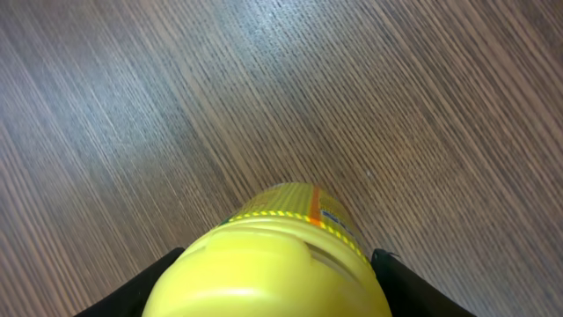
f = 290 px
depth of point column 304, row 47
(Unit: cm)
14.1 cm.
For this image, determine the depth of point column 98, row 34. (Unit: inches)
6.6 in.
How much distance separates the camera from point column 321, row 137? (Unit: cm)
14.2 cm.
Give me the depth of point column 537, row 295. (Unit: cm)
12.4 cm.
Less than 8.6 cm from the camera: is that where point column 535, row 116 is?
No.
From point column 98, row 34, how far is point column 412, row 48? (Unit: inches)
6.8 in.
